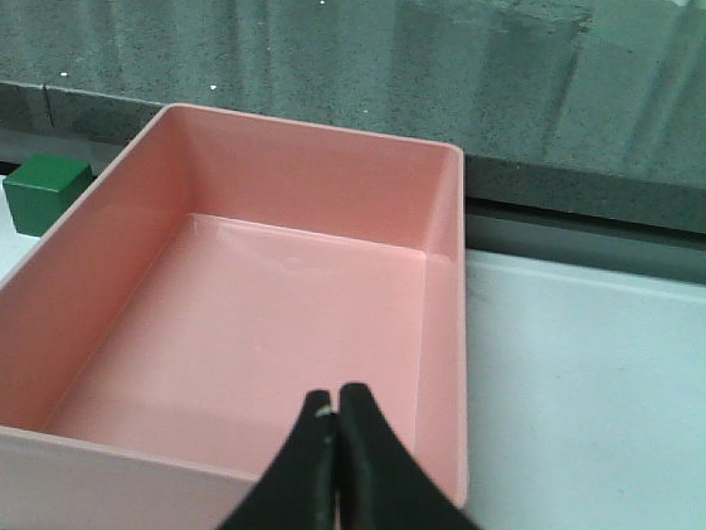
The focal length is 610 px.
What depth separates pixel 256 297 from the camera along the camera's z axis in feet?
1.55

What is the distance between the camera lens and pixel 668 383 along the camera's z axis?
445 millimetres

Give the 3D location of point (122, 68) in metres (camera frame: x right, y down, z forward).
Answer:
(-0.211, -0.180, 0.566)

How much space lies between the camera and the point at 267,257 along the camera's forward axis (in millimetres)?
512

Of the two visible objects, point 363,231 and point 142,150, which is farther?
point 363,231

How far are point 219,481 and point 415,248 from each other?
325mm

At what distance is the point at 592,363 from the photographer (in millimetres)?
455

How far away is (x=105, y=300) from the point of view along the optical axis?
421 mm

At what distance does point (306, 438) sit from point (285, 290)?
1.285ft

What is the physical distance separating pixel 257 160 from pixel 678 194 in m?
0.34

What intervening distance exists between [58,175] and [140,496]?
0.33 metres

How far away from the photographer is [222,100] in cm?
53.7

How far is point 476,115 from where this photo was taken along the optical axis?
0.56 metres

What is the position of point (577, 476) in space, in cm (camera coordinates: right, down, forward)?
(13.5, 12.8, 37.7)

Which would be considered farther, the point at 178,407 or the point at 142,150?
the point at 142,150

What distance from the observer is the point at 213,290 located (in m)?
0.47

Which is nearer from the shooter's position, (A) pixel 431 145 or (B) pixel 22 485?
(B) pixel 22 485
